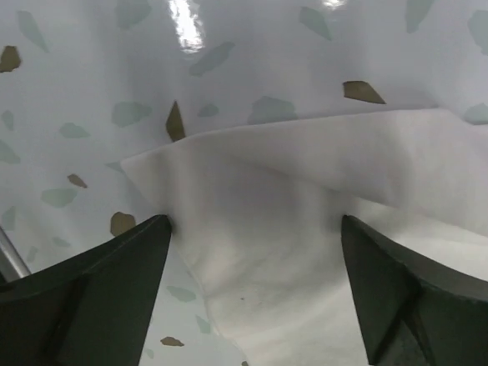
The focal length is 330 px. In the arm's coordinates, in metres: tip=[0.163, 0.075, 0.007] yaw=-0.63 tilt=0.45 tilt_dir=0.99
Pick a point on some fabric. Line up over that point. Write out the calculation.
Fabric: at (256, 197)
Spot straight below the gripper: (254, 219)
Offset right in the picture ≈ 0.001 m
Offset up in the picture ≈ 0.012 m
Picture right, in the arm's axes = (cos(yaw), sin(yaw)) = (cos(-0.63), sin(-0.63)) = (0.808, -0.589)
Picture up, in the arm's axes = (-sin(yaw), cos(yaw)) = (0.589, 0.808)
Move = offset right × picture right + offset up × picture up = 0.001 × (0.808, -0.589) + 0.012 × (0.589, 0.808) = (0.008, 0.009) m
New position = tip + move = (0.163, 0.075) + (0.008, 0.009) = (0.171, 0.084) m
Length of the move = √(0.008² + 0.009²) = 0.012 m
Lined up to begin with (within 0.02 m)? 0.012 < 0.02, so yes
